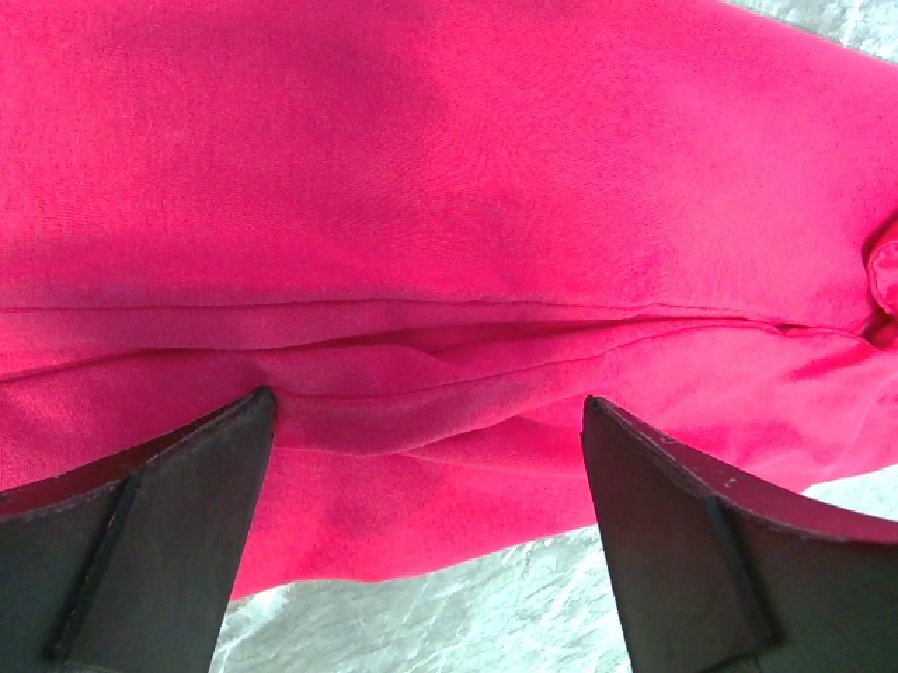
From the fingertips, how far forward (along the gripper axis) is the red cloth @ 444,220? ~4.0cm
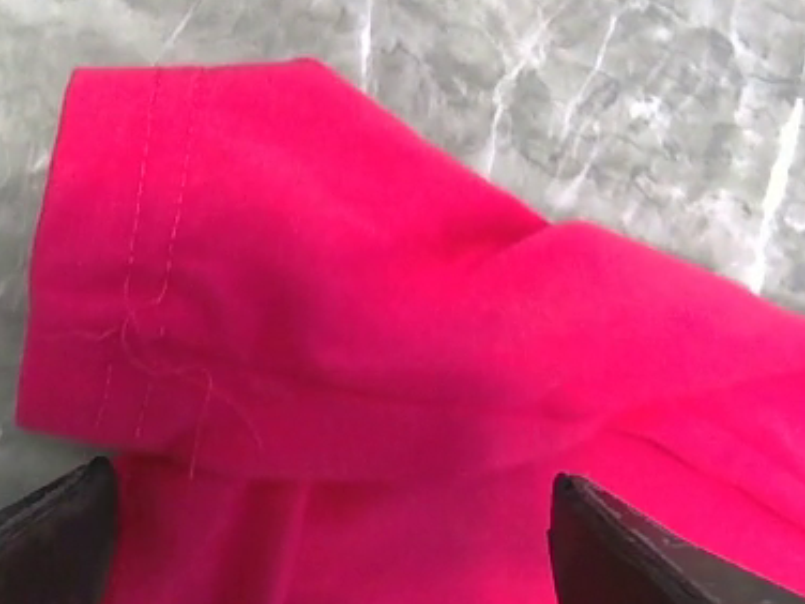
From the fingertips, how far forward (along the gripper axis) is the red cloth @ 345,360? ~2.3cm
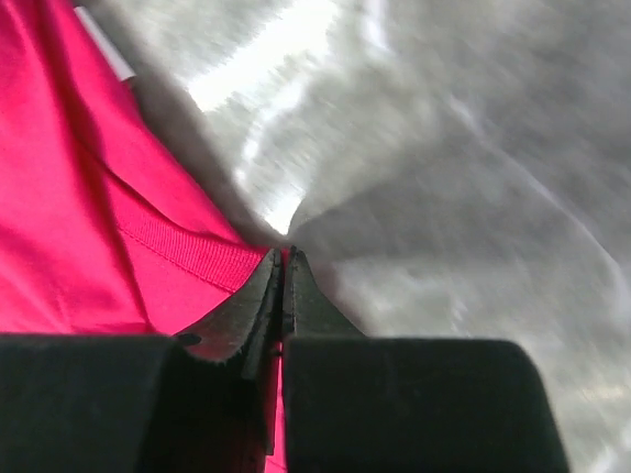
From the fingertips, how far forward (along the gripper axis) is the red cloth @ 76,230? ~2.2cm
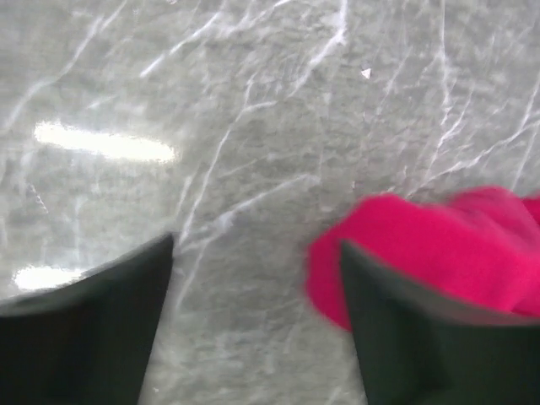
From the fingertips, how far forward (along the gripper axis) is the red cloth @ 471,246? ~3.6cm
